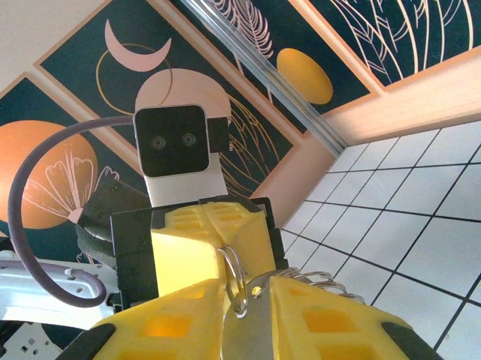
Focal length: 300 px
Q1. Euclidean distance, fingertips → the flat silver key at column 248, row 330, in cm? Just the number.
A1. 2.2

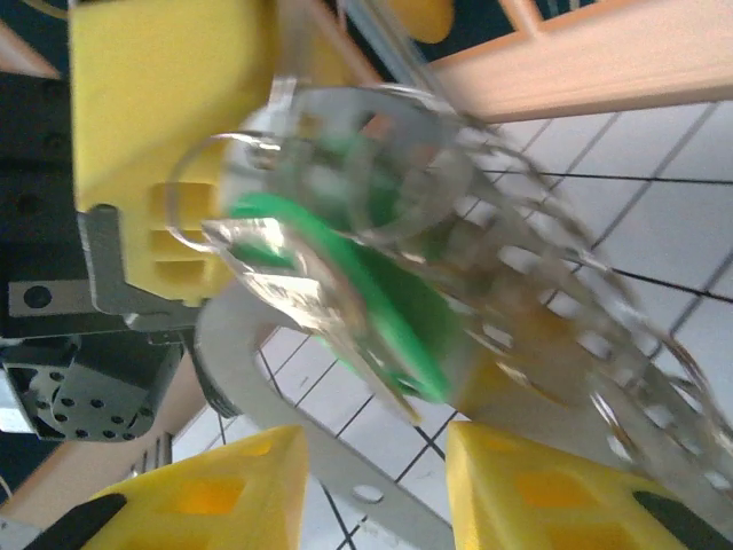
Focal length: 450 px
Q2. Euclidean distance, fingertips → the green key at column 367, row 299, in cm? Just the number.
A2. 3.8

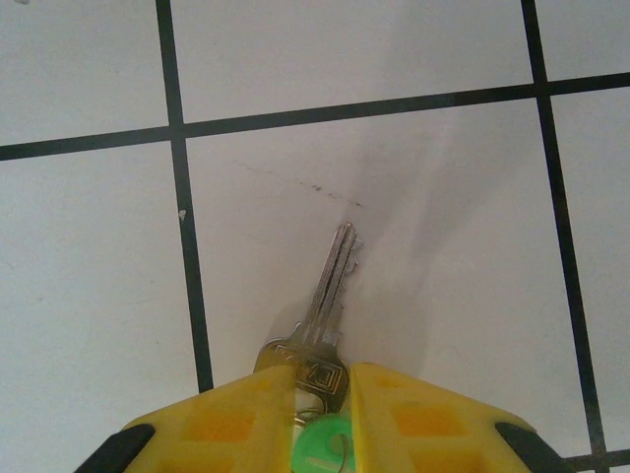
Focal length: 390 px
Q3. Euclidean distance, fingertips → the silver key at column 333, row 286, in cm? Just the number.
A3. 2.4

